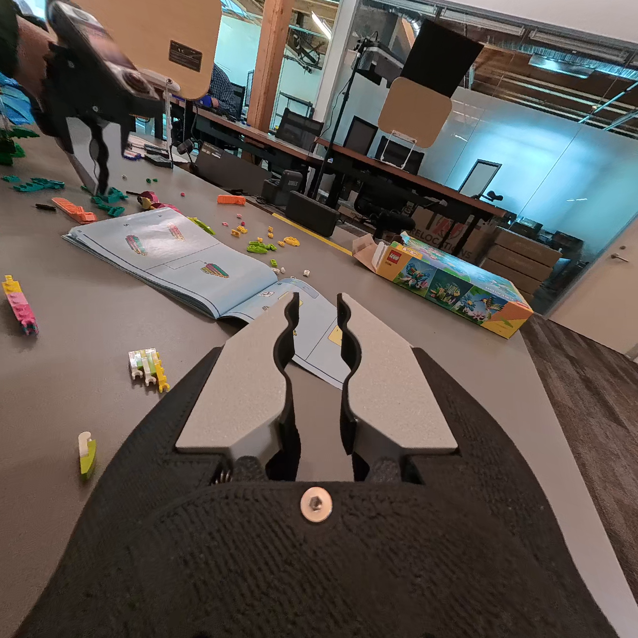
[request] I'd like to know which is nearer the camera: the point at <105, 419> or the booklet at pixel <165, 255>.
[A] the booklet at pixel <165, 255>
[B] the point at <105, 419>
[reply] B
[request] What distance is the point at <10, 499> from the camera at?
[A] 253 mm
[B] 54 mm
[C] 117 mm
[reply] C
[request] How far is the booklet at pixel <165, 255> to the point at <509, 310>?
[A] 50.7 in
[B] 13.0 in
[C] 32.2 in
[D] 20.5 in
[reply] D
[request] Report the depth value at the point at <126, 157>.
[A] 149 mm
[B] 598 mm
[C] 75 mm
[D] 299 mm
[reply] B
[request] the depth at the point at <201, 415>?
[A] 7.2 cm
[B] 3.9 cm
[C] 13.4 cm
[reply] A
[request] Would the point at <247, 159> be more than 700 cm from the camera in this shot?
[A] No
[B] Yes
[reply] A
